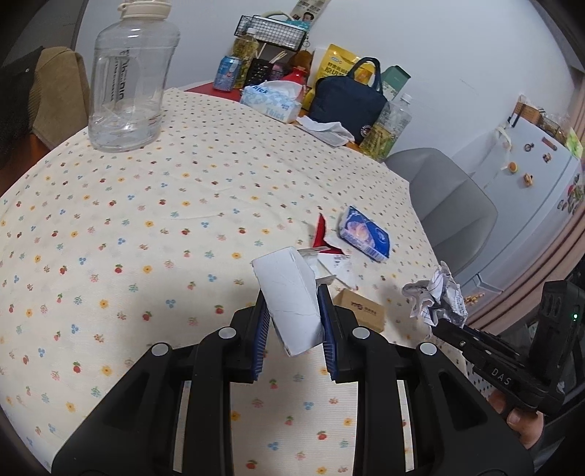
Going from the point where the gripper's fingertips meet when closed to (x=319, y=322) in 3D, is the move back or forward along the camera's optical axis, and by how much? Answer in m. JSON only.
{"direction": "back", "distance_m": 0.035}

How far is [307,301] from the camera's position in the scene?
9.9cm

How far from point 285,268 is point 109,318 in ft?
0.439

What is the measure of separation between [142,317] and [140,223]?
91 millimetres

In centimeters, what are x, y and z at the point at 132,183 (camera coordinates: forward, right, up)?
(19.9, -17.8, 5.7)

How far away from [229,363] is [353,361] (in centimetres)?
4.2

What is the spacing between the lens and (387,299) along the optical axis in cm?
23.9

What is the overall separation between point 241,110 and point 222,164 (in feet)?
0.857

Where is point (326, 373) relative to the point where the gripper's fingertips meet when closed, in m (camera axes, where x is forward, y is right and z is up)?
(0.023, 0.027, -0.076)

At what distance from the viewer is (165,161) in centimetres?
24.4

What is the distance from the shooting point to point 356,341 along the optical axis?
0.073 m

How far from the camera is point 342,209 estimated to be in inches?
12.93

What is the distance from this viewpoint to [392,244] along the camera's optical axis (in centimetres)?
32.8

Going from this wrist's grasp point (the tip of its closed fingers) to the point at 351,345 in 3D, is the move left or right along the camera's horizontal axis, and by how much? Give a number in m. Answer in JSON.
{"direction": "right", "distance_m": 0.022}

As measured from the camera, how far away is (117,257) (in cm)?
14.3

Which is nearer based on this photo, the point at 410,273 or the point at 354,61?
the point at 410,273

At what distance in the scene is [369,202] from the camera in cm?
39.0

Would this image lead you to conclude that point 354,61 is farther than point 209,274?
Yes

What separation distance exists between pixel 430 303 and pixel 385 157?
545 mm

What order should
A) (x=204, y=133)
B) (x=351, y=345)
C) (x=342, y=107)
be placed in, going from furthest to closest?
(x=342, y=107) > (x=204, y=133) > (x=351, y=345)

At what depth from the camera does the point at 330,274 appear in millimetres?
231

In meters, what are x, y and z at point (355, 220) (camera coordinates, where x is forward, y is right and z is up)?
(0.281, 0.081, 0.017)

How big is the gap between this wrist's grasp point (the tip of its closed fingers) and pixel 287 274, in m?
0.032

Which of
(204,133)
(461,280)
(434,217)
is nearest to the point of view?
(204,133)

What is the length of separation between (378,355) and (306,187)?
287 millimetres

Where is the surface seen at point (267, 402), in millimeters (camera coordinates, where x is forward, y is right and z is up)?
(123, -17, -116)

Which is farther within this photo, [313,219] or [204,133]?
[204,133]
